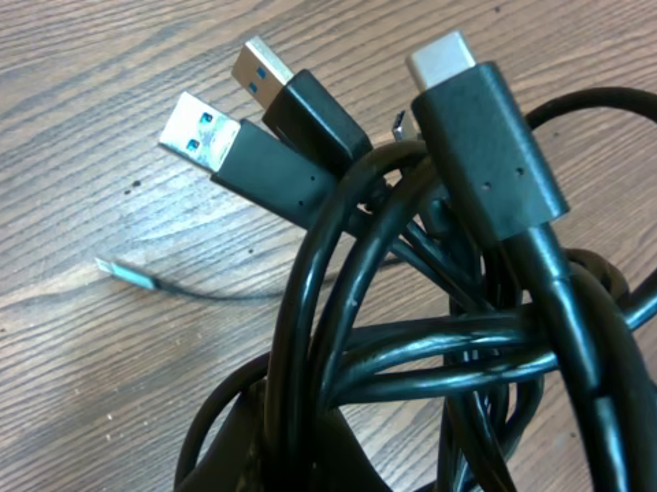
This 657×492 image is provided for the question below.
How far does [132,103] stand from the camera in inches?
10.31

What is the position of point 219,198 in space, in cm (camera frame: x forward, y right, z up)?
(27.3, -6.8, 2.9)

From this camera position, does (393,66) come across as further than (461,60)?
Yes

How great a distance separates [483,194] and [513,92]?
1.098 ft

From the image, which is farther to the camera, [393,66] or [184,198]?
[393,66]

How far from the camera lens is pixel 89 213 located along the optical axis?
245 mm

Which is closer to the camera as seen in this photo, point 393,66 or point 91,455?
point 91,455

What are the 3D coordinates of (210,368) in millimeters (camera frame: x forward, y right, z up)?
(257, -70, -72)

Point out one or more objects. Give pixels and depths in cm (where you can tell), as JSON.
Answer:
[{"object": "cables", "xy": [431, 340]}, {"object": "slimmer plug", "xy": [474, 111], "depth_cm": 7.6}]

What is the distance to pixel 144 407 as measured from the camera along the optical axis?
9.51 inches

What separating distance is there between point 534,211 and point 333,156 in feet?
0.134

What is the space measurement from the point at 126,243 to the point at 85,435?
10.7 cm

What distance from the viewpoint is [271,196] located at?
9.3 centimetres

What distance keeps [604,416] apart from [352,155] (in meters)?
0.064

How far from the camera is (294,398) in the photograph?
7.5cm

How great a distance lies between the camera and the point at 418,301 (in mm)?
311

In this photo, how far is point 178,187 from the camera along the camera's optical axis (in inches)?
10.42

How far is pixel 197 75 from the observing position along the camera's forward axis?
0.279 m
